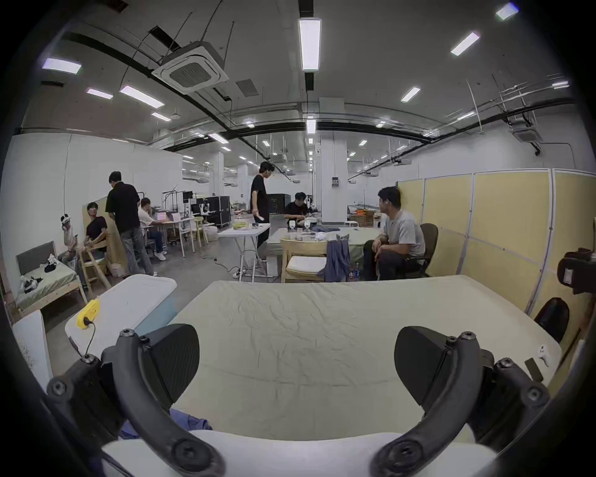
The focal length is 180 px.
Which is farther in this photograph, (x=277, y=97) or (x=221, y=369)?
(x=277, y=97)

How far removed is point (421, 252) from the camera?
1.363 m

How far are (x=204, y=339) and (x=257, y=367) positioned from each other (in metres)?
0.275

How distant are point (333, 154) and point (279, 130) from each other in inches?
86.08

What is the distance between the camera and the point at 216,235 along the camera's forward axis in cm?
452.0

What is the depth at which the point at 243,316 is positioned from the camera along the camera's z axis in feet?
2.549

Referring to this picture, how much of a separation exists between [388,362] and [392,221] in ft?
4.340

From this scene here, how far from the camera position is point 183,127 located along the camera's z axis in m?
5.718

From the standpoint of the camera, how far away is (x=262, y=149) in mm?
7752

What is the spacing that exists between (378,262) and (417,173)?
2.600 meters

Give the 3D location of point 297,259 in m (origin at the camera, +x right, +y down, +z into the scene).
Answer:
(-0.008, 0.190, 1.693)

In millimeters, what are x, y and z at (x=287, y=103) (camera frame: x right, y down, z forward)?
(-446, -5485, 5765)

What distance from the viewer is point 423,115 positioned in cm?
535.7

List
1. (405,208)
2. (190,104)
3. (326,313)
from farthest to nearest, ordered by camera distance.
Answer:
(190,104), (405,208), (326,313)

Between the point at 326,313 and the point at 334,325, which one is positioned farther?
the point at 326,313

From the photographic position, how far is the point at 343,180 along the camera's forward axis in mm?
6358

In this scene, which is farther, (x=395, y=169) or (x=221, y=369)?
(x=395, y=169)

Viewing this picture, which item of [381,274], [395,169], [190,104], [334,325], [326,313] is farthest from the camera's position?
[190,104]

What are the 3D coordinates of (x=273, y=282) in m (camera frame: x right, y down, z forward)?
(-0.321, 0.545, 2.184)

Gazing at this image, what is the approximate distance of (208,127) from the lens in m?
5.593

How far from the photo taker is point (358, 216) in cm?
630.8

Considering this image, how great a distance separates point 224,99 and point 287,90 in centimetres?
247.8

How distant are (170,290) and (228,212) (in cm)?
682.1
